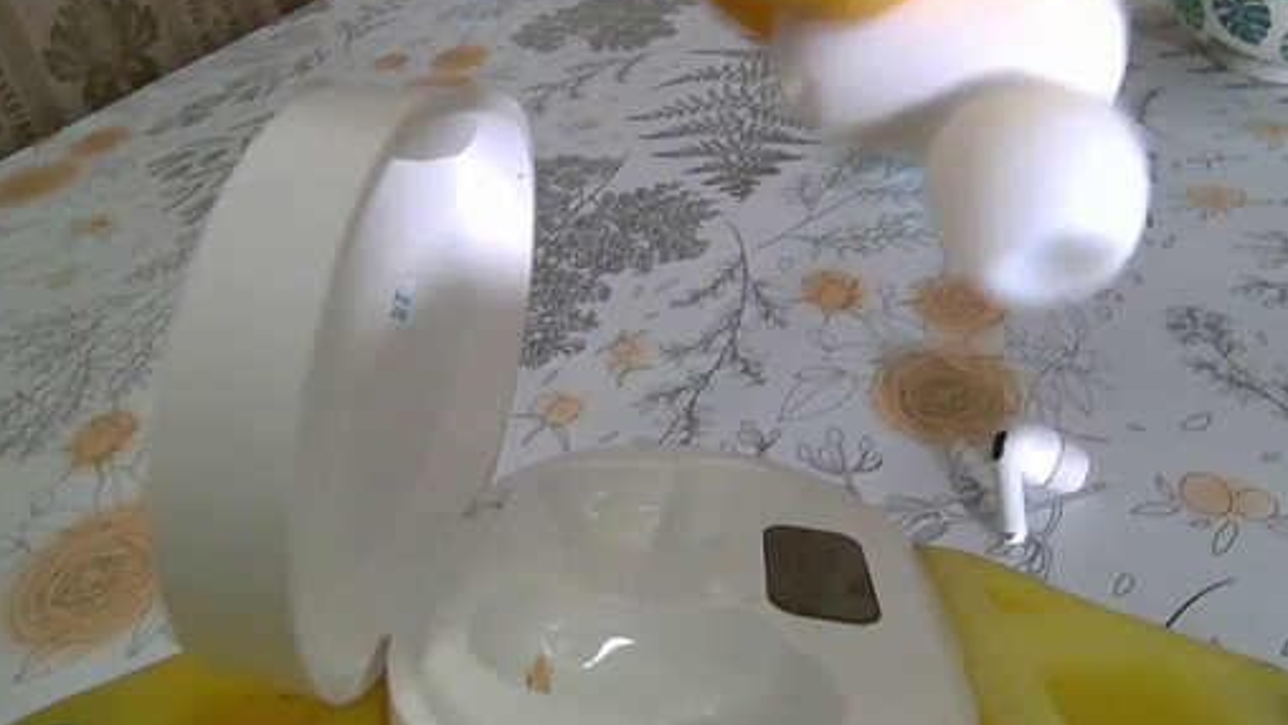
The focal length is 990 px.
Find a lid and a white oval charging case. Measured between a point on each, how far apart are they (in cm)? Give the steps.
Lid: pixel (323, 546), depth ~ 5.6 cm
White oval charging case: pixel (678, 652), depth ~ 6.3 cm
Difference in the image plane ~ 2.2 cm
Depth difference = 6.3 - 5.6 = 0.7 cm
Total distance = sqrt(difference in the image plane**2 + depth difference**2) = sqrt(2.2**2 + 0.7**2) = 2.3 cm
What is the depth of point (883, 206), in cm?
34.5
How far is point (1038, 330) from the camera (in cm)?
28.0
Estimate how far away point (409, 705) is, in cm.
5.9
